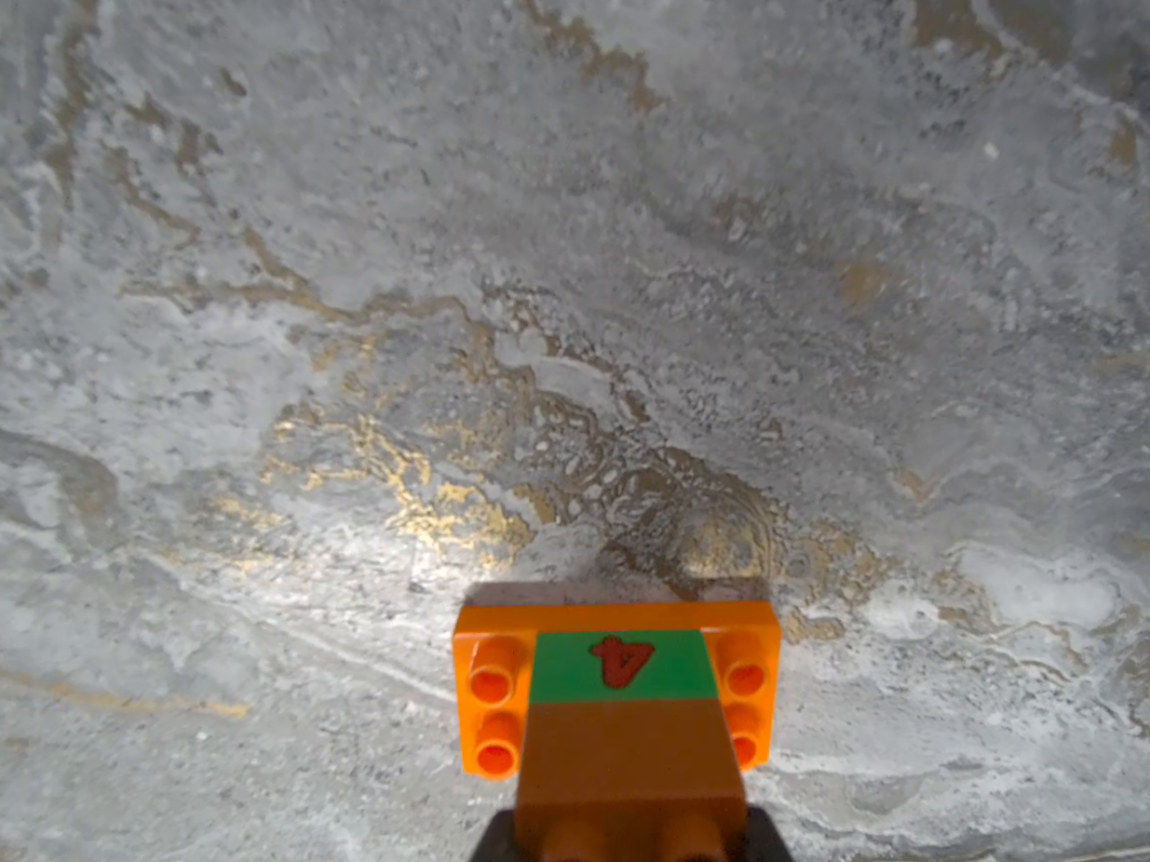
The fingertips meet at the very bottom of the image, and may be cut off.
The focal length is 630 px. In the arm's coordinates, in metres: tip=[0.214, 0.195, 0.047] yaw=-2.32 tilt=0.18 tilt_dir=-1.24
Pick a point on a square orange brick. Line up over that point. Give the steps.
Square orange brick: at (625, 787)
Going straight down, the gripper lands at: (639, 847)
Gap right in the image ≈ -0.002 m
Gap up in the image ≈ 0.017 m
Image right, in the arm's axes = (cos(yaw), sin(yaw)) = (cos(-2.32), sin(-2.32)) = (-0.681, -0.732)
Image up, in the arm's axes = (-sin(yaw), cos(yaw)) = (0.732, -0.681)
Move = gap right × image right + gap up × image up = -0.002 × (-0.681, -0.732) + 0.017 × (0.732, -0.681) = (0.014, -0.010) m
New position = tip + move = (0.214, 0.195) + (0.014, -0.010) = (0.228, 0.185) m
Distance to move = √(0.014² + (-0.010)²) = 0.017 m
Lined up to begin with (within 0.02 m)? 0.017 < 0.02, so yes
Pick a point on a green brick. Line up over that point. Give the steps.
Green brick: at (619, 664)
Going straight down, the gripper lands at: (639, 847)
Gap right in the image ≈ -0.002 m
Gap up in the image ≈ 0.018 m
Image right, in the arm's axes = (cos(yaw), sin(yaw)) = (cos(-2.32), sin(-2.32)) = (-0.681, -0.732)
Image up, in the arm's axes = (-sin(yaw), cos(yaw)) = (0.732, -0.681)
Move = gap right × image right + gap up × image up = -0.002 × (-0.681, -0.732) + 0.018 × (0.732, -0.681) = (0.015, -0.011) m
New position = tip + move = (0.214, 0.195) + (0.015, -0.011) = (0.229, 0.184) m
Distance to move = √(0.015² + (-0.011)²) = 0.019 m
Lined up to begin with (within 0.02 m)? 0.019 < 0.02, so yes
